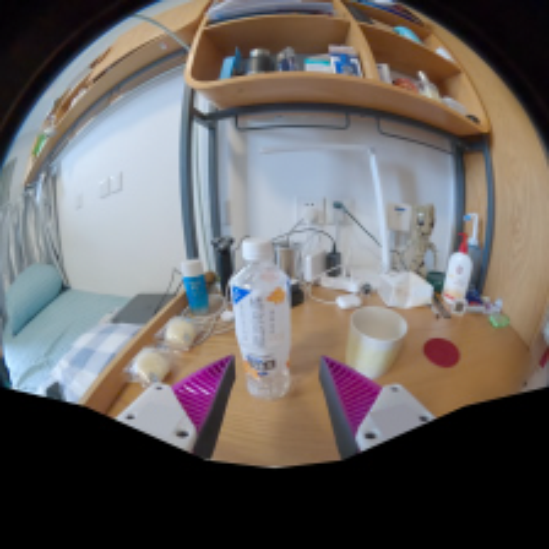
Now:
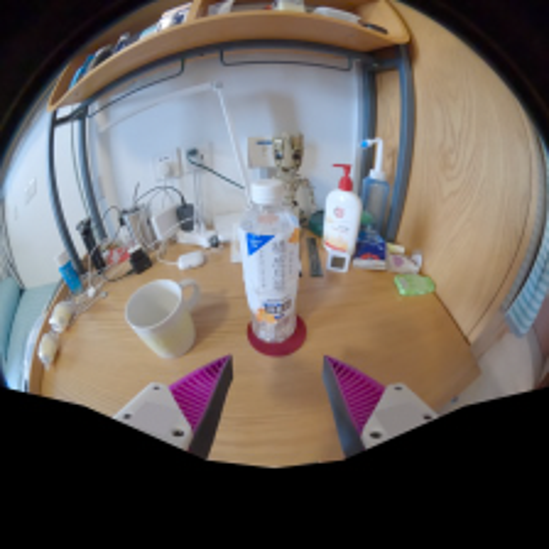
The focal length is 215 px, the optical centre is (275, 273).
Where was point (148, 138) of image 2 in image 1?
[294, 182]
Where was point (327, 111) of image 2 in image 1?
[435, 185]
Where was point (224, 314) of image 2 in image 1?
hidden
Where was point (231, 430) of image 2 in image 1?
hidden
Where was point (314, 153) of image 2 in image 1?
hidden
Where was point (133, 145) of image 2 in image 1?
[277, 184]
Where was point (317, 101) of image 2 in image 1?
[429, 176]
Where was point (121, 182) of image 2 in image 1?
[258, 217]
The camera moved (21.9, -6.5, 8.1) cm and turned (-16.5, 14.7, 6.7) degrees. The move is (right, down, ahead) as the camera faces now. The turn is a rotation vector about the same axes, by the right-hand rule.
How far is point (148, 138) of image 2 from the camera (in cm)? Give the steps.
In image 1: (294, 182)
Lens distortion: too large to triangulate
Depth by eye ≈ 41.3 cm
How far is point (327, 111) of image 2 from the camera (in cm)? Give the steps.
In image 1: (435, 185)
Lens distortion: too large to triangulate
Depth by eye ≈ 44.0 cm
